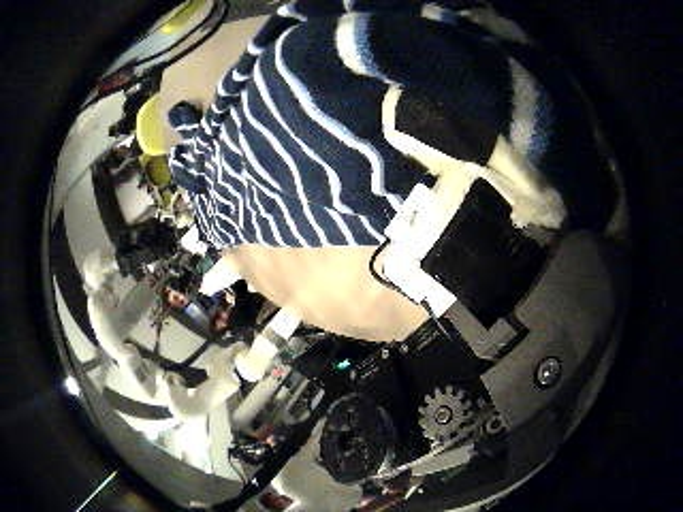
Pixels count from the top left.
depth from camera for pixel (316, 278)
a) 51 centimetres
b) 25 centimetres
b
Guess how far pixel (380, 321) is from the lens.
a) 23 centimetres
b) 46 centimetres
a
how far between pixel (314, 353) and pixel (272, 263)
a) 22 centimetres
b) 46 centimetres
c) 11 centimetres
b
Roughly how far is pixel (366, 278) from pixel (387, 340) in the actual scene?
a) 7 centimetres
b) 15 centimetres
b
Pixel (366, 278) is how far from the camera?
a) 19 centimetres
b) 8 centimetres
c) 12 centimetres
a
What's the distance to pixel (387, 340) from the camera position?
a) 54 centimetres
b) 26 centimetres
b
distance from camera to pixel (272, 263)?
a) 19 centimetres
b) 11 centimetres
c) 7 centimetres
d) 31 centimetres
d
